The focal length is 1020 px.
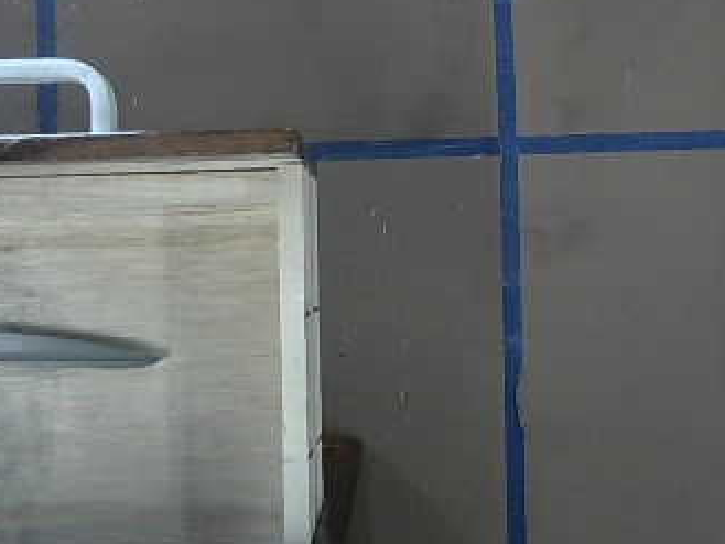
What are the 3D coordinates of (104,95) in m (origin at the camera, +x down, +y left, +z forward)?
(-0.068, 0.099, 0.396)

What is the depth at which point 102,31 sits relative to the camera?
546 millimetres

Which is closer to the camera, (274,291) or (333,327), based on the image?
(274,291)

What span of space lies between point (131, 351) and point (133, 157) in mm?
96

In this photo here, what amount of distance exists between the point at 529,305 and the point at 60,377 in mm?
243

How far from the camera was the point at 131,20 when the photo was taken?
0.55m

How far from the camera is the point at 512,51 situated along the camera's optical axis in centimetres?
53.7

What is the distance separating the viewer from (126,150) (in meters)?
0.36

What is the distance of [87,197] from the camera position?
1.325 feet

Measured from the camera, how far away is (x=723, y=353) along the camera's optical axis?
542mm

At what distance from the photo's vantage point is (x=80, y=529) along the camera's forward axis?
1.403ft

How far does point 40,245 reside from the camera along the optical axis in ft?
1.41

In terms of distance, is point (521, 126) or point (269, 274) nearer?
point (269, 274)

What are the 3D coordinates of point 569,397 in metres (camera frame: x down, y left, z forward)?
(0.067, -0.110, 0.546)

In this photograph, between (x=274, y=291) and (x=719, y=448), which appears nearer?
(x=274, y=291)

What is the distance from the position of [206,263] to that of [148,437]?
7.4 cm

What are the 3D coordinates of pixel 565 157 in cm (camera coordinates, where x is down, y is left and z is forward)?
(-6.1, -10.8, 53.9)

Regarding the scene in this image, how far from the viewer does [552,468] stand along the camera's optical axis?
54.9cm

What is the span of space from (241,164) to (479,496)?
0.26 meters

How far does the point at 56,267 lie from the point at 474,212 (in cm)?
22.0

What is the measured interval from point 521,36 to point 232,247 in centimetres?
21.3
